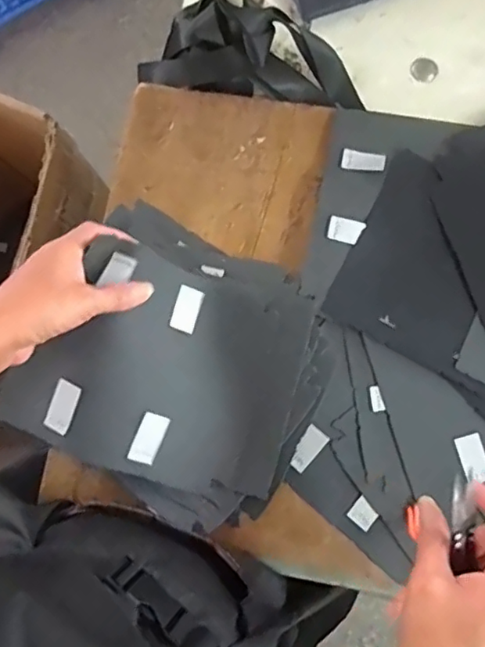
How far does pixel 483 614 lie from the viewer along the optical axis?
293 mm

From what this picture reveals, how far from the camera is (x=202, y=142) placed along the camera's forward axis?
1.723ft

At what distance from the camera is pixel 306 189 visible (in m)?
0.508

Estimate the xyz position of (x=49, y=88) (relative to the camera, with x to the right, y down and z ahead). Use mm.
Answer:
(-517, -632, 1536)

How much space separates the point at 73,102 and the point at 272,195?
1.232m

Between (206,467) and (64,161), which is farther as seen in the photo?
(64,161)

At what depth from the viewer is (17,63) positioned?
59.55 inches

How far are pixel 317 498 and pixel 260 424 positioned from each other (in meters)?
0.076

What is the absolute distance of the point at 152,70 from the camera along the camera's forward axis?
22.22 inches

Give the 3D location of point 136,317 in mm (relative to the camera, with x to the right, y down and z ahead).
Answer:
(-82, -5, 447)

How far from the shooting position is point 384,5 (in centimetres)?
54.0

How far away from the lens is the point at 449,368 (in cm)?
45.9

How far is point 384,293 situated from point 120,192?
25.5cm

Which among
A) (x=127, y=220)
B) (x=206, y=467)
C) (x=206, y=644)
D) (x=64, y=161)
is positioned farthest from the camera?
(x=64, y=161)

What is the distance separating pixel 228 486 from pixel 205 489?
0.019 meters

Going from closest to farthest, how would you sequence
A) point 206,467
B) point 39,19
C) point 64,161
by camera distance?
1. point 206,467
2. point 64,161
3. point 39,19

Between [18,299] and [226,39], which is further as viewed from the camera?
[226,39]

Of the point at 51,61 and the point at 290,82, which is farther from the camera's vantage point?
the point at 51,61

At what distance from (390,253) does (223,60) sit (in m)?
0.227

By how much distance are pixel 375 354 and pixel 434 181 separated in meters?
0.161

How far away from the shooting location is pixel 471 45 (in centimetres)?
52.9

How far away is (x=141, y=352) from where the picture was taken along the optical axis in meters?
0.448

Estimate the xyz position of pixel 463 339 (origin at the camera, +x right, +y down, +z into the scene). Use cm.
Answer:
(18.2, 1.3, 46.0)
